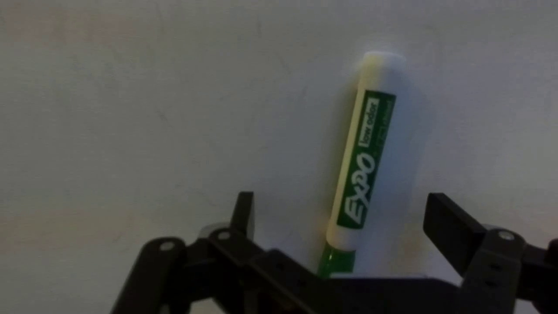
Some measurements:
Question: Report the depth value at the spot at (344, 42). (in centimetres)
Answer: 15.7 centimetres.

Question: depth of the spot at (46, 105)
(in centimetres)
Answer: 16.0 centimetres.

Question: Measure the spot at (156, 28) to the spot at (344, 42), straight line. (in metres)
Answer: 0.091 metres.

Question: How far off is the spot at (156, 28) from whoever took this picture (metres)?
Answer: 0.154 metres.

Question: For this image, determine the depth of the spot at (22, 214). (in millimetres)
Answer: 170 millimetres.

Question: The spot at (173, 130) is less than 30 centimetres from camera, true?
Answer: Yes.

